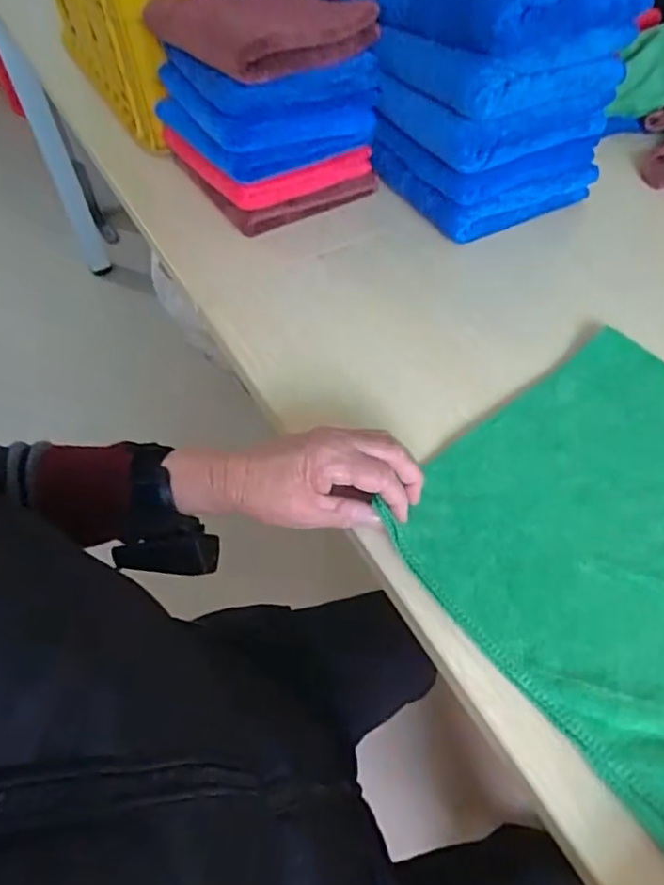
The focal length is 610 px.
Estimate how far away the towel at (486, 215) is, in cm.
66.1
